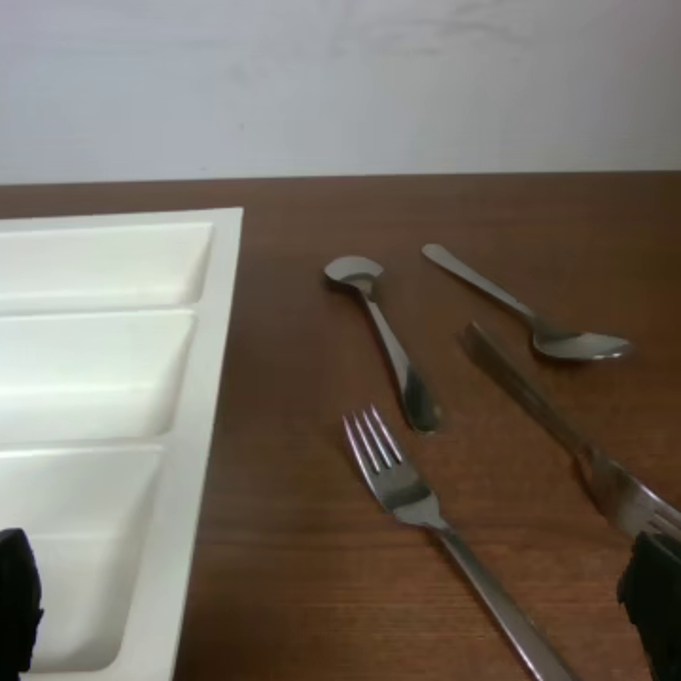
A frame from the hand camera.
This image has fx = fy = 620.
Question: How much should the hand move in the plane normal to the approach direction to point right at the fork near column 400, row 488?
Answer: 0.033 m to the right, 0.118 m down

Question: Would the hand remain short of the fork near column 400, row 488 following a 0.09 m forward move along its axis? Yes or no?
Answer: Yes

